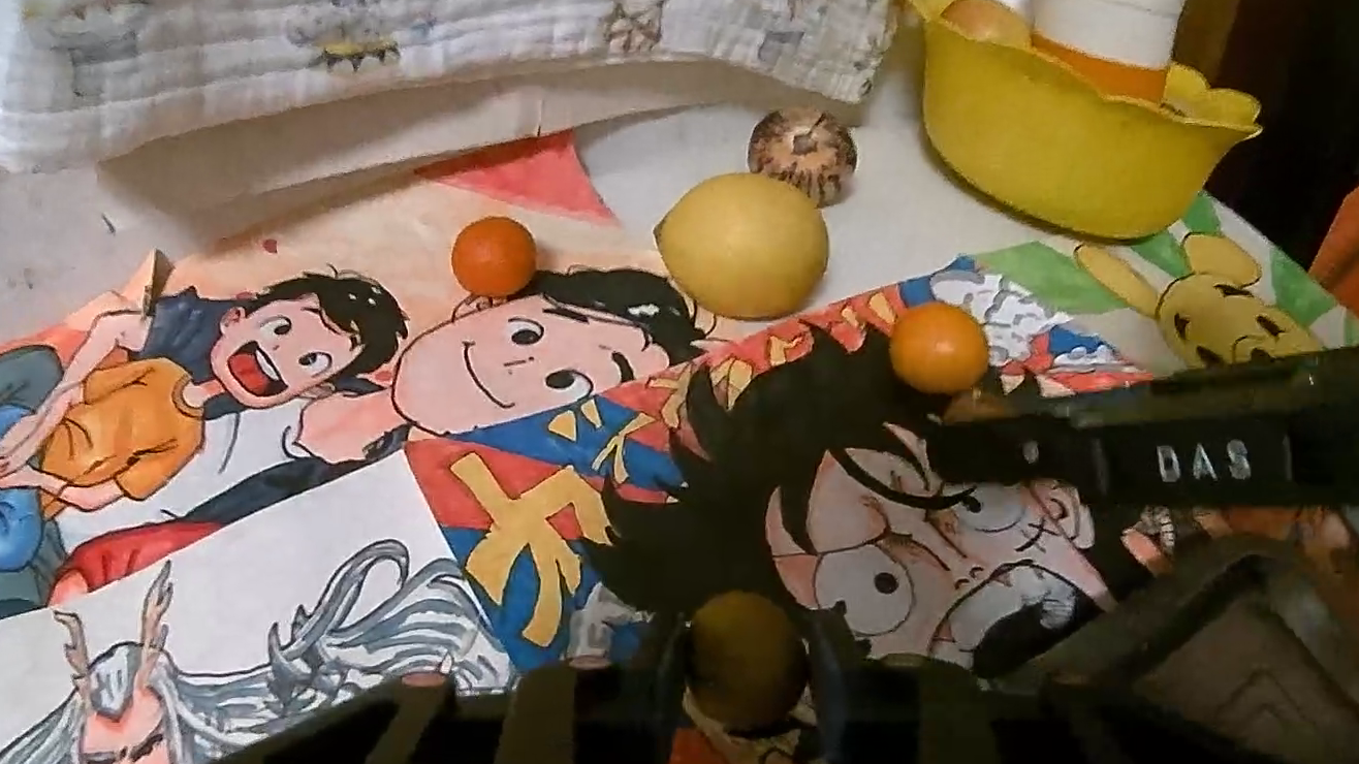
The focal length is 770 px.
[INFO] the yellow fruit located at <741, 243> width estimate: 60 mm
[INFO] closest to lens, the yellow fruit located at <741, 243> or the yellow plastic bowl located at <1080, 159>: the yellow fruit
[INFO] the yellow plastic bowl located at <1080, 159>–the yellow fruit located at <741, 243> distance: 194 mm
